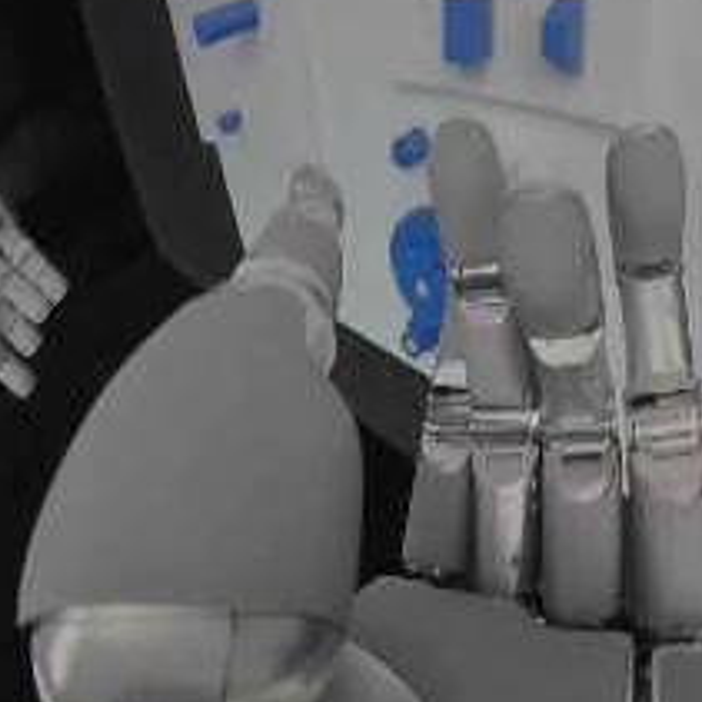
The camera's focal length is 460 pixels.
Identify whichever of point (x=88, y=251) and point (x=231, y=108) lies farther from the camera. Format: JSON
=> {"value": "point (x=88, y=251)"}
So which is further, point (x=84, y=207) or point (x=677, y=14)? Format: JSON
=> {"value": "point (x=84, y=207)"}
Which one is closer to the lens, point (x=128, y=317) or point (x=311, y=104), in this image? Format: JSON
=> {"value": "point (x=311, y=104)"}
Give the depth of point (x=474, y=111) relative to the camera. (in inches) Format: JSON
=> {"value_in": 6.9}
